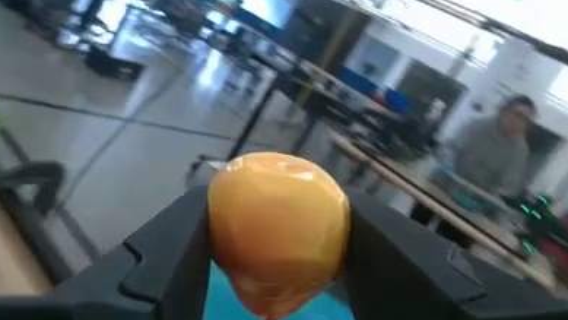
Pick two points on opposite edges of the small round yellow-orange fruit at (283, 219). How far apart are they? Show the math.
Actual size ~ 2.8 cm
Opposite edges: (220, 265), (336, 183)
Size in pixels = sqrt((336 - 220)**2 + (265 - 183)**2) = 142 px
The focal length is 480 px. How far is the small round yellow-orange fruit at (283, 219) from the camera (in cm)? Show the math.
Depth = focal length * actual size / size in pixels = 480 * 2.8 / 142 = 9.5 cm
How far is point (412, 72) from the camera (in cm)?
373.7
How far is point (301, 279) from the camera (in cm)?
8.8
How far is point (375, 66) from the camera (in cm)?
380.8
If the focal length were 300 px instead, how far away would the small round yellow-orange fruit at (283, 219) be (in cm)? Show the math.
Depth = focal length * actual size / size in pixels = 300 * 2.8 / 142 = 5.9 cm
